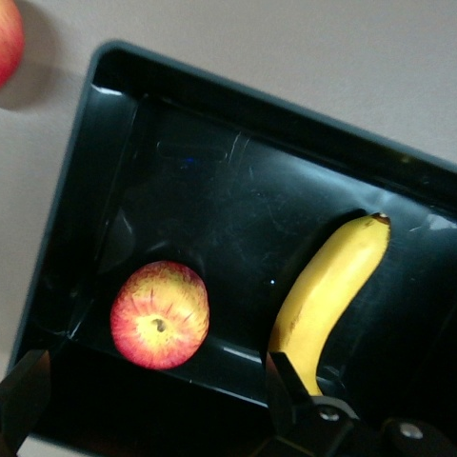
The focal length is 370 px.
Which way the banana moves to reach the apple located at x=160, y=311, left or right in the image: left.
Since the tray located at x=202, y=171 won't move, the banana must go to the left in the image to meet it.
Considering only the image's vertical axis, the way the apple lies from the tray located at x=202, y=171 is down.
the on-screen vertical direction for getting the banana to the tray located at x=202, y=171 is up
